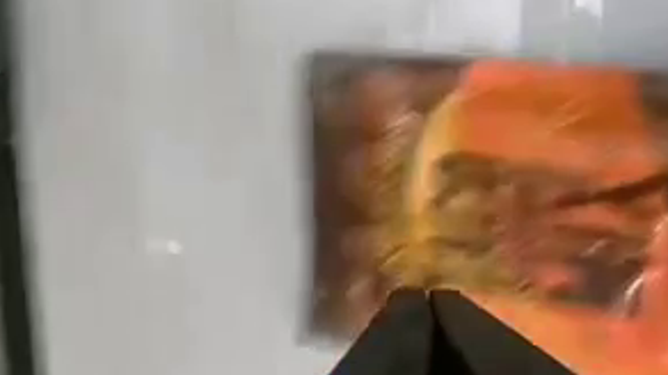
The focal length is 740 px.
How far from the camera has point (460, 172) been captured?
0.18 metres

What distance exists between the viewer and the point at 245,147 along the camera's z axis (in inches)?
8.51

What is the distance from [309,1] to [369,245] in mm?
67

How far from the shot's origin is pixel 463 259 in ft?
0.62

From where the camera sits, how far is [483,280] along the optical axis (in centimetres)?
18.6

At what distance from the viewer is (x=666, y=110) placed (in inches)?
6.37

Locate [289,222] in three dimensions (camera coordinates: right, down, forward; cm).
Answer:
(-1.3, 1.0, 21.4)

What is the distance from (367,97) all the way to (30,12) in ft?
0.39

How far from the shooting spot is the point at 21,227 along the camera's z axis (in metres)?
0.26

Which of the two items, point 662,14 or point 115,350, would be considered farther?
point 115,350

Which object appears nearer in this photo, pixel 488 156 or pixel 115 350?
pixel 488 156

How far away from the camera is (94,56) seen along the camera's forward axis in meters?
0.23

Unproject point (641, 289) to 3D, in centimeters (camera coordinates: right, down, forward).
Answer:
(7.2, 2.4, 17.0)

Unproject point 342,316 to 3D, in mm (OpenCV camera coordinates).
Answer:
(2, 36, 209)

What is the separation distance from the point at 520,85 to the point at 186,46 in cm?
9.9

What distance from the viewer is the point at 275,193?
215 mm

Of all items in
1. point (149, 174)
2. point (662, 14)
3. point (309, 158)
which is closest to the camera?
point (662, 14)

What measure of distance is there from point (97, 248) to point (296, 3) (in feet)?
0.35

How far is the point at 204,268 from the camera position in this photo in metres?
0.23

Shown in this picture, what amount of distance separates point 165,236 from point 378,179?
0.252 feet

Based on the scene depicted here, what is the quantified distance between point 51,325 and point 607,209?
192 millimetres

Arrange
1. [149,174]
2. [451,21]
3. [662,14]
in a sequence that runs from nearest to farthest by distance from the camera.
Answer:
[662,14] → [451,21] → [149,174]
